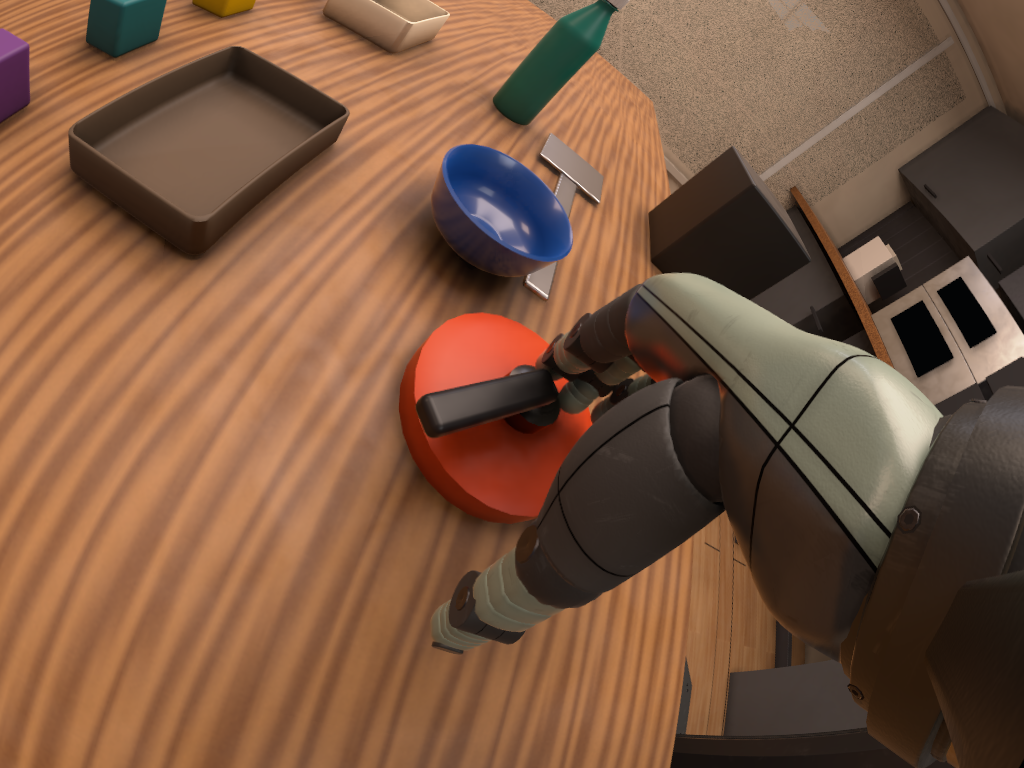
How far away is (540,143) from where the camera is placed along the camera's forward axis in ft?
1.605

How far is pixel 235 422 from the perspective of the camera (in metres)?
0.177

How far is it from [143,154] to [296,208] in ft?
0.362

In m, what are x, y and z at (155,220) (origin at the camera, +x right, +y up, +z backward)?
(-0.181, 0.083, -0.171)

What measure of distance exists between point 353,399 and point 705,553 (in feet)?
5.675

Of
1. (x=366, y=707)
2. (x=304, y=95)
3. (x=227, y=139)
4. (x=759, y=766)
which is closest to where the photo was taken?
(x=366, y=707)

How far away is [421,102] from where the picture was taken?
1.249 feet

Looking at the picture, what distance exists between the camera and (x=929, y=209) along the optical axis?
1806 millimetres

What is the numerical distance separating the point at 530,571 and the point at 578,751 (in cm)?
18.3

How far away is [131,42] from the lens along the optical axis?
0.617 feet

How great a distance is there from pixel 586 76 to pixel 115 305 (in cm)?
98.3

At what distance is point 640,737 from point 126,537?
0.304 meters

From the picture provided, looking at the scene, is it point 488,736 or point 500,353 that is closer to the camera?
point 488,736

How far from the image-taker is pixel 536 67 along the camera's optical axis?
1.358 feet

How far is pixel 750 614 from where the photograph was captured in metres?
1.616

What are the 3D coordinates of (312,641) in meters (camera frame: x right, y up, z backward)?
(-0.083, -0.108, -0.156)

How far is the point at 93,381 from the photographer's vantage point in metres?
0.139

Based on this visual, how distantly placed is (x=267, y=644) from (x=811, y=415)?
19.6cm

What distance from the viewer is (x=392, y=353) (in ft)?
0.804

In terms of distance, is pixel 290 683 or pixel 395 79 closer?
pixel 290 683

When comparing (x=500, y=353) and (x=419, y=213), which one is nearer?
(x=500, y=353)

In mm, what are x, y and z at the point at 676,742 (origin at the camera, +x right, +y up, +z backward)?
(270, -588, -549)

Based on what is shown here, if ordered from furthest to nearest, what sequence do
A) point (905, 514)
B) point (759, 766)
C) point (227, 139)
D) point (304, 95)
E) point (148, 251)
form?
point (759, 766), point (304, 95), point (227, 139), point (148, 251), point (905, 514)
